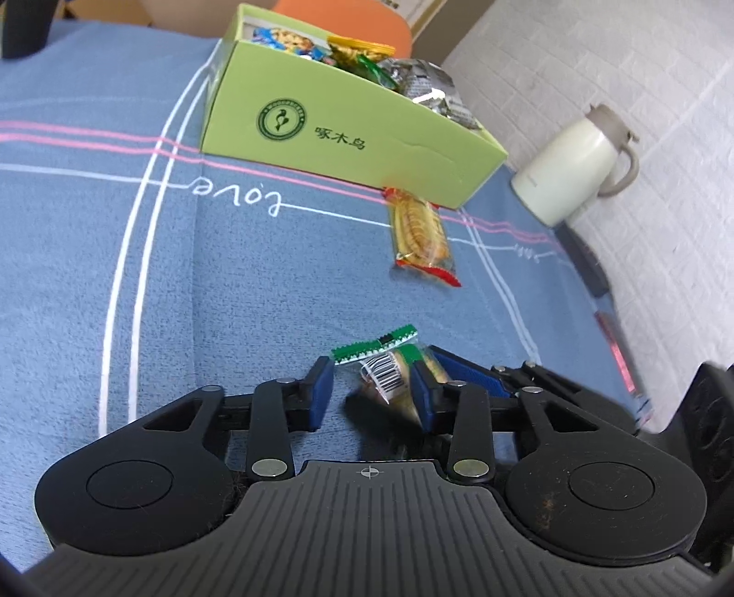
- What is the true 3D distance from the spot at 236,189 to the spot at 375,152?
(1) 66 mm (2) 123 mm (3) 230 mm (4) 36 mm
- (2) 123 mm
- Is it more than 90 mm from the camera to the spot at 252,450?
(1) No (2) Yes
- (1) No
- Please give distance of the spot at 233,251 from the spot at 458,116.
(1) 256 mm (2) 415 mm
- (1) 256 mm
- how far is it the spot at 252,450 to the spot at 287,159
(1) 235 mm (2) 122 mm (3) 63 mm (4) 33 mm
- (1) 235 mm
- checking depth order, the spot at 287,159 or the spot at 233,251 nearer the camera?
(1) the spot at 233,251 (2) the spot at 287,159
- (1) the spot at 233,251
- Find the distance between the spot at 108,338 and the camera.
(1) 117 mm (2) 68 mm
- (1) 117 mm
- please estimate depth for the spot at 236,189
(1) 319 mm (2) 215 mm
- (2) 215 mm
